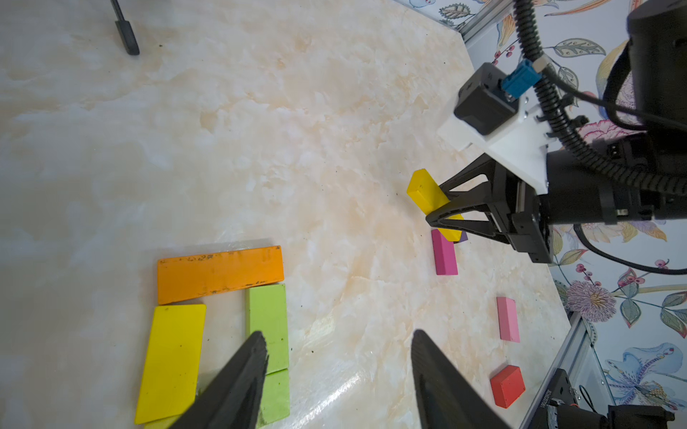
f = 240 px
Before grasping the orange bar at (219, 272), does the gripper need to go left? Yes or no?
yes
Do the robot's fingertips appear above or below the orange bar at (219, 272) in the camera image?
The robot's fingertips appear below the orange bar at (219, 272) in the camera image.
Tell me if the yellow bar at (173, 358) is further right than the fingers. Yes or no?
no
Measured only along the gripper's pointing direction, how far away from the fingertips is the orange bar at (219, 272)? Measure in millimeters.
78 mm more.
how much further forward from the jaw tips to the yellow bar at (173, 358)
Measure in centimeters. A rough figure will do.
I'd say 3 cm.
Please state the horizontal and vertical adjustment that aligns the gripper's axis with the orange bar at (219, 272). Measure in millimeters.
You'd move 90 mm left and 33 mm down.
